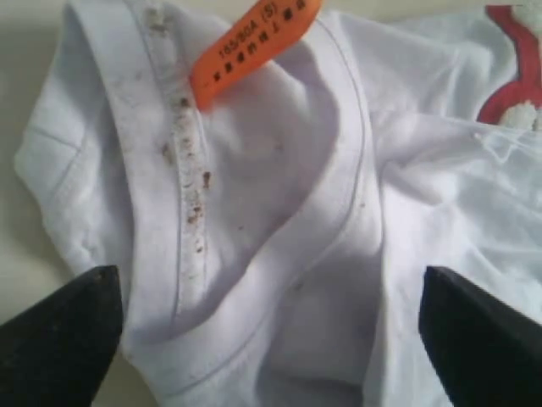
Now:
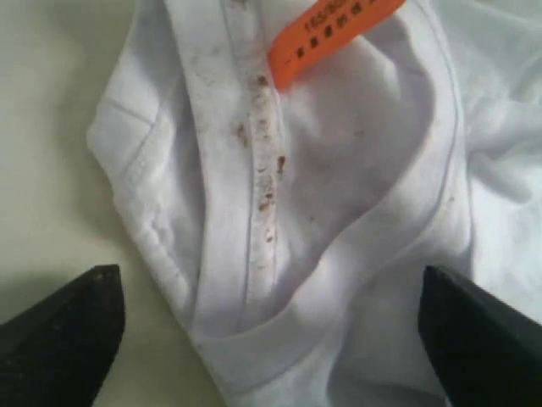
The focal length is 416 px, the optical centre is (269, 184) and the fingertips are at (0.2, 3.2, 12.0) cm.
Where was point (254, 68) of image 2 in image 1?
[176, 91]
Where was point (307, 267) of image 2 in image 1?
[237, 274]
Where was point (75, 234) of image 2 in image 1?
[8, 255]
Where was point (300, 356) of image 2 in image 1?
[228, 357]
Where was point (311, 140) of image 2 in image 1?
[234, 156]
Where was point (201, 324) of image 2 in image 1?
[132, 334]
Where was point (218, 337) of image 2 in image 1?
[150, 344]
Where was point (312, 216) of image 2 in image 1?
[240, 226]
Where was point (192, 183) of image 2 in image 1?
[121, 202]
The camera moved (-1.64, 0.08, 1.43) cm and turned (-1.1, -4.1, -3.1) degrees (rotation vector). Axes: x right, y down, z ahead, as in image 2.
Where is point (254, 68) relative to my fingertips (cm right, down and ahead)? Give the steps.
In image 1: (176, 91)
Lens distortion: small
Corrected for the turn = (176, 91) rotated by (1.1, 4.1, 3.1) degrees = (212, 80)
Disparity in x = 212 - 254 = -42 px
Pixels from centre = 212 - 269 = -57 px
Depth = (focal length * move right - pixels from centre * move ahead) / disparity = (416 * (-1.64) - (-57) * 1.43) / (-42) = (-682.24 - (-81.51)) / (-42) = -600.73 / (-42) = 14.3 cm
Right of the camera = (x - centre x) * depth / focal length = (254 - 269) * 14.3 / 416 = -0.5 cm
Down from the camera = (y - centre y) * depth / focal length = (68 - 184) * 14.3 / 416 = -4.0 cm
Offset = (right, down, depth) - fingertips = (-0.5, -4.0, 14.3) - (0.2, 3.2, 12.0) = (-0.7, -7.2, 2.3) cm
Between the fingers? no
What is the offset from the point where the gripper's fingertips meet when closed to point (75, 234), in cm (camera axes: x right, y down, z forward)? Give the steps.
In image 1: (8, 255)
Lens distortion: small
Corrected for the turn = (8, 255) rotated by (1.1, 4.1, 3.1) degrees = (45, 231)
Disparity in x = 45 - 75 = -30 px
Pixels from centre = 45 - 269 = -224 px
Depth = (focal length * move right - pixels from centre * move ahead) / disparity = (416 * (-1.64) - (-224) * 1.43) / (-30) = (-682.24 - (-320.32)) / (-30) = -361.92 / (-30) = 12.1 cm
Right of the camera = (x - centre x) * depth / focal length = (75 - 269) * 12.1 / 416 = -5.6 cm
Down from the camera = (y - centre y) * depth / focal length = (234 - 184) * 12.1 / 416 = 1.5 cm
Offset = (right, down, depth) - fingertips = (-5.6, 1.5, 12.1) - (0.2, 3.2, 12.0) = (-5.8, -1.7, 0.1) cm
Between the fingers? no
